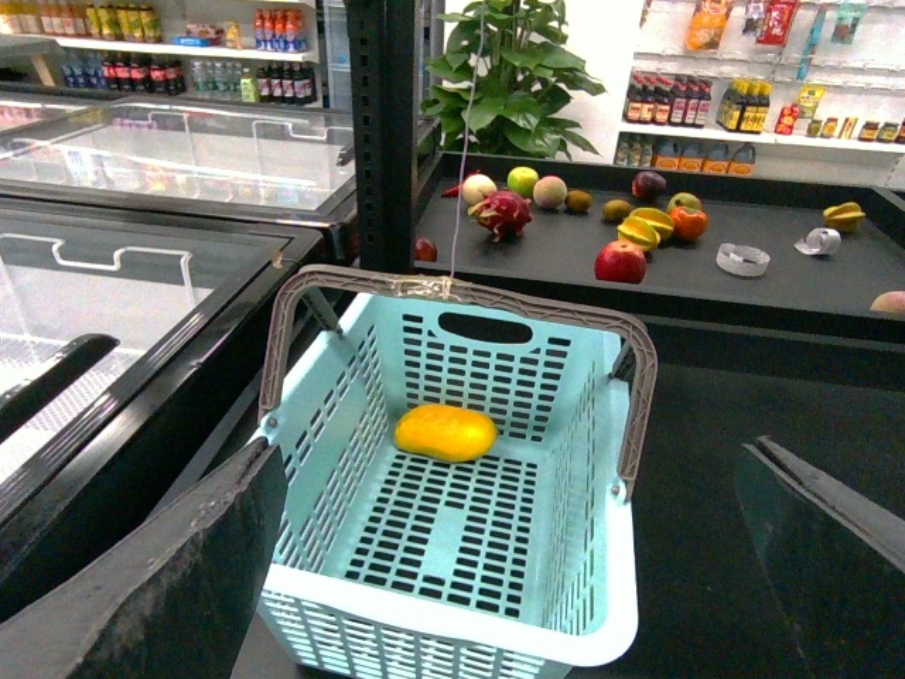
Operator: What depth does the camera see the basket seen at [594, 566] at (m)? Roughly is fine.
Robot: ~0.37 metres
Operator: How far to the left or right of where the gripper is pointing is the basket seen at [594, 566] (m)? Roughly is fine.
Robot: right: 0.08 metres
Operator: The basket seen at [594, 566] relative to the end effector axis, up/down, as seen from the wrist camera (m)? Roughly is fine.
Robot: down: 0.24 metres
